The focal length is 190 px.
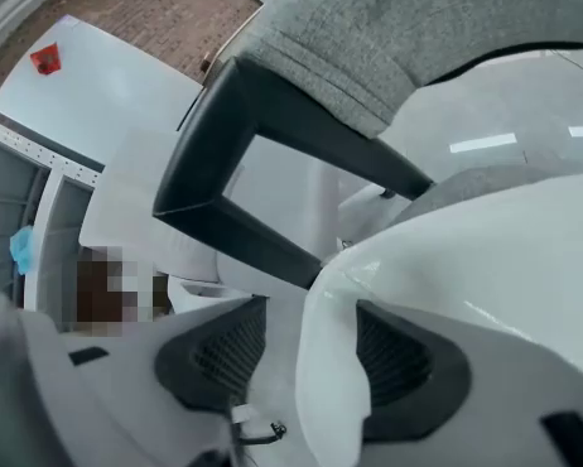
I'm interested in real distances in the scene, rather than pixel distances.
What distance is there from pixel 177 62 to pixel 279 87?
1834 millimetres

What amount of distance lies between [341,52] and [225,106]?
0.229 ft

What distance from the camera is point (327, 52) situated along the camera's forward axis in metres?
0.070

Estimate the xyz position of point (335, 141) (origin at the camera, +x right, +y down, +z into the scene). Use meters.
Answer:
(0.028, -0.060, 0.113)

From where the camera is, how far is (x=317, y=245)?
1.117 ft

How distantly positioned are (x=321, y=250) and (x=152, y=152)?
644 mm

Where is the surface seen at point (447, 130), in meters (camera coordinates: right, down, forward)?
(0.596, -0.385, 0.525)

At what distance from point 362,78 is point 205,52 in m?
1.983

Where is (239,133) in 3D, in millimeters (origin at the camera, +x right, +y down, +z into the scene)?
(-29, -52, 92)

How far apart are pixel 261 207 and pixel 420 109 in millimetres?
791

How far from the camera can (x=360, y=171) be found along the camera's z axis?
0.135 metres

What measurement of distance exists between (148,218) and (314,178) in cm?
53.5

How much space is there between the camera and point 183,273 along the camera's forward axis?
1.805ft

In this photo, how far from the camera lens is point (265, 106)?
0.088 meters

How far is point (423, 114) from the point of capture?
59.7cm

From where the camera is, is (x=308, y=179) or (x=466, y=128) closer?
(x=308, y=179)

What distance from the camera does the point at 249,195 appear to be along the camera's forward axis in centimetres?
58.1

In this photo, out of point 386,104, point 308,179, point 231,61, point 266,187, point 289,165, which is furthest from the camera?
point 266,187

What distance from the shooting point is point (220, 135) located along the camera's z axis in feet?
0.299

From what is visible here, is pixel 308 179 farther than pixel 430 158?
No

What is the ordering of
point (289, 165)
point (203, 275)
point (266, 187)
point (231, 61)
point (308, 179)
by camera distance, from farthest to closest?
point (203, 275) → point (266, 187) → point (289, 165) → point (308, 179) → point (231, 61)

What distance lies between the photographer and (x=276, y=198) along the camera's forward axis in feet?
1.487
